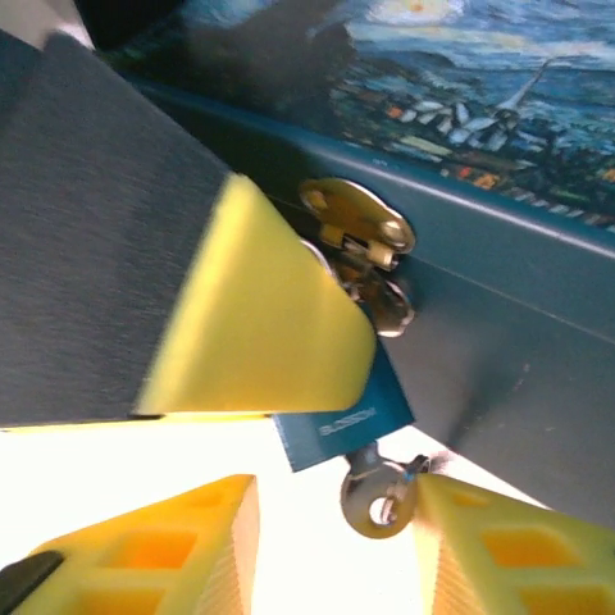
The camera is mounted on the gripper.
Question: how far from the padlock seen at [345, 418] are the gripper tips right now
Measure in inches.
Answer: 0.7

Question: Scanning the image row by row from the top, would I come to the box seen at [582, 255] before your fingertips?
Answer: yes

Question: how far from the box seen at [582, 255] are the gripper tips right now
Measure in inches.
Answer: 2.3

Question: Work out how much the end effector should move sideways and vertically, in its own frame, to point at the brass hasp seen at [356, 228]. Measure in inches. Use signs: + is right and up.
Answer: (0.1, 1.8)

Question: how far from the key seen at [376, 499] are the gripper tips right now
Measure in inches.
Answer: 0.3

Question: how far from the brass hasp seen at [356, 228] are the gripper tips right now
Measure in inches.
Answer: 2.0

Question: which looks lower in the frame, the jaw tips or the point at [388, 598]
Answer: the point at [388, 598]

